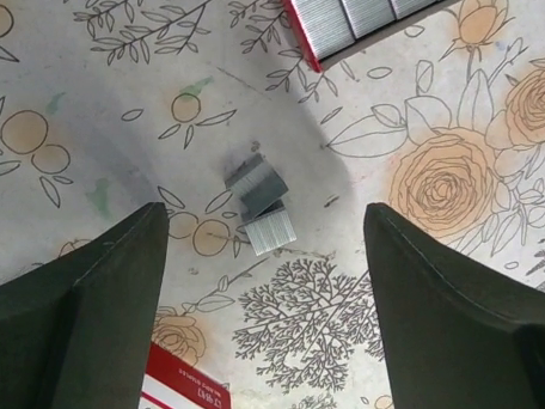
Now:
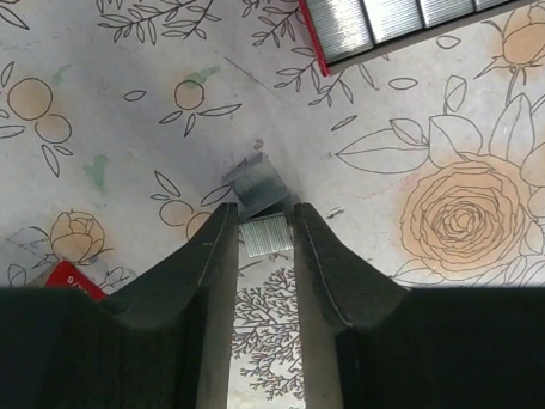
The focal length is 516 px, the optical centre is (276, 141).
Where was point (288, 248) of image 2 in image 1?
[292, 241]
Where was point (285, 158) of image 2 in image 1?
[281, 156]
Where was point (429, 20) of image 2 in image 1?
[399, 13]
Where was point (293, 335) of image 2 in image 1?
[303, 325]
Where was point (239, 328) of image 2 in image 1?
[252, 328]
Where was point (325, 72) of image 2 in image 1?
[319, 68]
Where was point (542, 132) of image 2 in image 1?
[498, 101]
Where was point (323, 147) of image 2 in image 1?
[314, 141]
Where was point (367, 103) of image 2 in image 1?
[350, 94]
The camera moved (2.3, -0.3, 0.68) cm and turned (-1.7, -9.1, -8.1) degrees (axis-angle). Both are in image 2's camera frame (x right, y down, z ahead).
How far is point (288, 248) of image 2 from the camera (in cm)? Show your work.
In image 1: (292, 241)
Lens distortion: small
Corrected for the turn = (292, 241) rotated by (1.7, 9.1, 8.1) degrees = (361, 234)
Parallax in x = 361 - 288 = 73 px
Pixels from centre = 361 - 276 = 85 px
Depth = (focal length * move right - pixels from centre * move ahead) / parallax = (516 * 2.3 - 85 * 0.68) / 73 = (1186.8 - 57.8) / 73 = 1129 / 73 = 15.5 cm
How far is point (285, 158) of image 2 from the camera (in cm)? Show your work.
In image 1: (281, 156)
Lens distortion: small
Corrected for the turn = (281, 156) rotated by (1.7, 9.1, 8.1) degrees = (362, 147)
Parallax in x = 362 - 285 = 77 px
Pixels from centre = 362 - 276 = 86 px
Depth = (focal length * move right - pixels from centre * move ahead) / parallax = (516 * 2.3 - 86 * 0.68) / 77 = (1186.8 - 58.48) / 77 = 1128.32 / 77 = 14.7 cm
